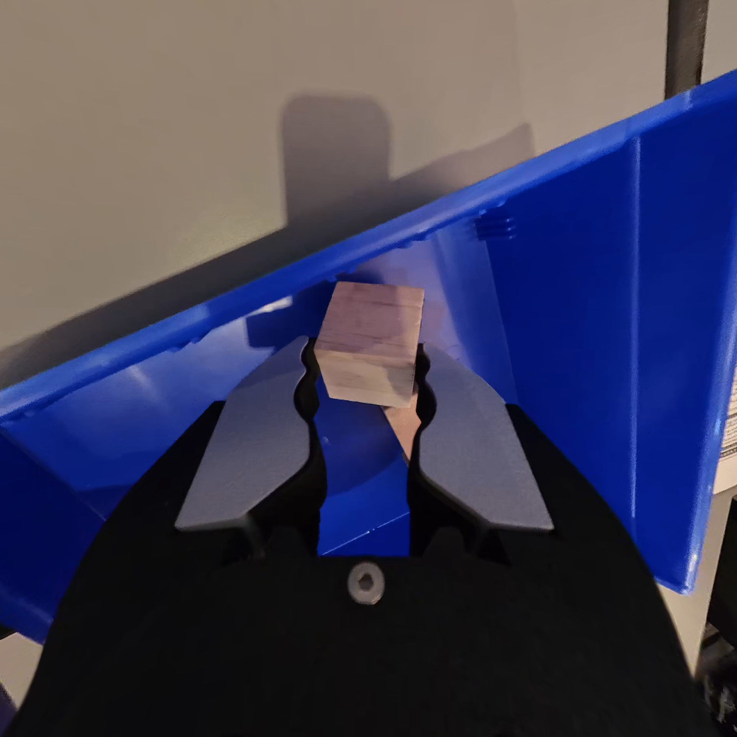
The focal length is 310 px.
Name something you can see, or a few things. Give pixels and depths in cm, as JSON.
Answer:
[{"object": "blue bin", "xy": [558, 319], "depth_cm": 14.4}, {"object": "plain-looking wooden cube", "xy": [369, 339], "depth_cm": 11.8}]

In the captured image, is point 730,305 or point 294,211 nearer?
point 730,305

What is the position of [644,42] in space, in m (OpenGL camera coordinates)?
(0.132, 0.156, -0.148)

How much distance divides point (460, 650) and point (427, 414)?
0.197 feet

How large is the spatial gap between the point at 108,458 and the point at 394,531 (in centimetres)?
18.4

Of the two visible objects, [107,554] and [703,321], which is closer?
[107,554]

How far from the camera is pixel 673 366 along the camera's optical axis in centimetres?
10.7

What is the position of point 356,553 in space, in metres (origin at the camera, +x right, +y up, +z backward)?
(-0.009, -0.135, -0.225)

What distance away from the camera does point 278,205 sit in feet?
0.465

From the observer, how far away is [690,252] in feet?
0.288

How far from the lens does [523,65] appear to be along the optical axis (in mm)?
141

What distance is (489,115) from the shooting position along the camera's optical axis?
14.6 centimetres

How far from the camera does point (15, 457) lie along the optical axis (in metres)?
0.151

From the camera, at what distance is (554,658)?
42 mm

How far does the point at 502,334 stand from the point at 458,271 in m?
0.051

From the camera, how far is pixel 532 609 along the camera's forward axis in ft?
0.151

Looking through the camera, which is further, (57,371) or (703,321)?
(703,321)

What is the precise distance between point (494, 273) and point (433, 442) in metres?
0.129
